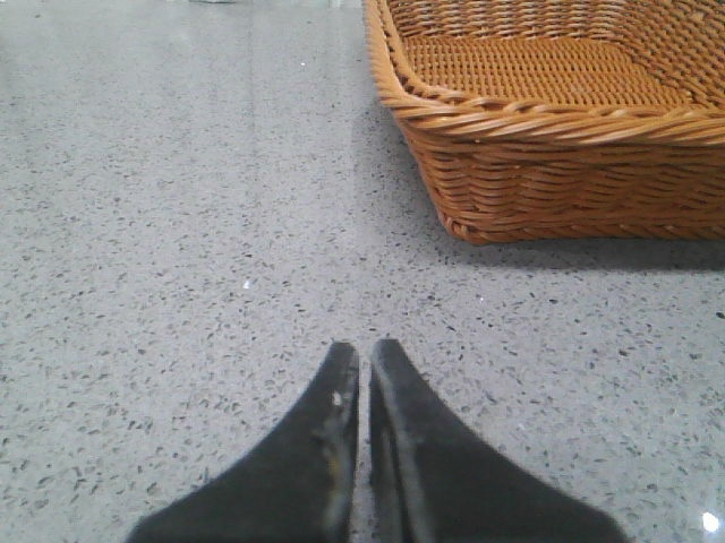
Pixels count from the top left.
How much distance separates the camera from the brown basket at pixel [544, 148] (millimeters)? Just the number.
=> 187
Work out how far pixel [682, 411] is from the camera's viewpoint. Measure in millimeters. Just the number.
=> 168
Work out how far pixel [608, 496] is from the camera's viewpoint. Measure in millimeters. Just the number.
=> 145
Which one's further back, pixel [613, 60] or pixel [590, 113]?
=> pixel [613, 60]
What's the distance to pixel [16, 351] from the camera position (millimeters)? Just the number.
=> 181
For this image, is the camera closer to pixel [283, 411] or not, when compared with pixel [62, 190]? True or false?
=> True
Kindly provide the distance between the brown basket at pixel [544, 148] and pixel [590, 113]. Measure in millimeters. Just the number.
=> 17
